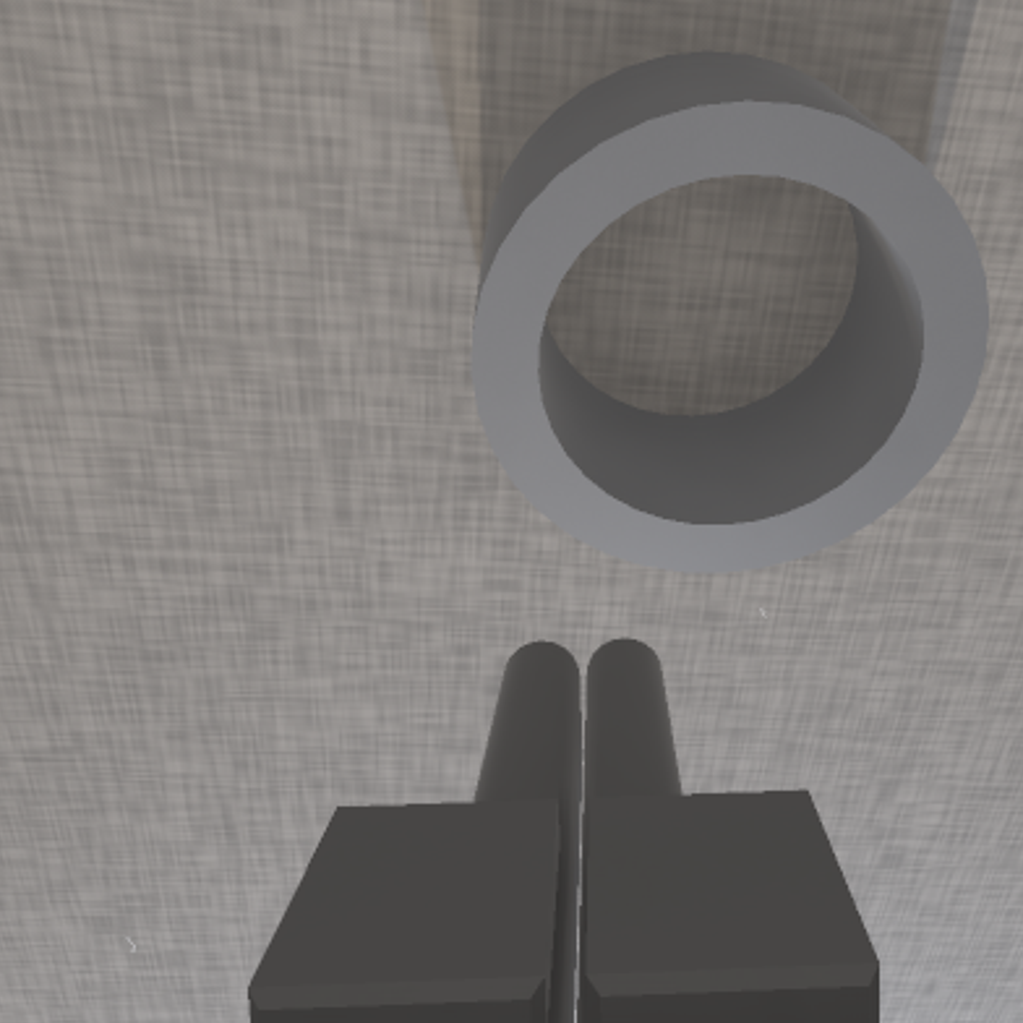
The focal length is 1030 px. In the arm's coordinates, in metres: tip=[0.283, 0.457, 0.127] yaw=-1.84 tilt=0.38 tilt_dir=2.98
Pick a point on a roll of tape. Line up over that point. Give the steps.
Roll of tape: pixel (778, 442)
Spot straight below the gripper: (570, 464)
Error right in the picture ≈ 0.049 m
Error up in the picture ≈ -0.013 m (measured parallel to the ground, though from here the point appears above the landing spot)
Picture right, in the arm's axes = (cos(yaw), sin(yaw)) = (cos(-1.84), sin(-1.84)) = (-0.266, -0.964)
Picture up, in the arm's axes = (-sin(yaw), cos(yaw)) = (0.964, -0.266)
Move = error right × picture right + error up × picture up = 0.049 × (-0.266, -0.964) + (-0.013) × (0.964, -0.266) = (-0.026, -0.044) m
Goal = tip + move = (0.283, 0.457) + (-0.026, -0.044) = (0.257, 0.413) m
Distance to move = √((-0.026)² + (-0.044)²) = 0.051 m
Lined up before moving (within 0.02 m)? 0.051 ≥ 0.02, so no
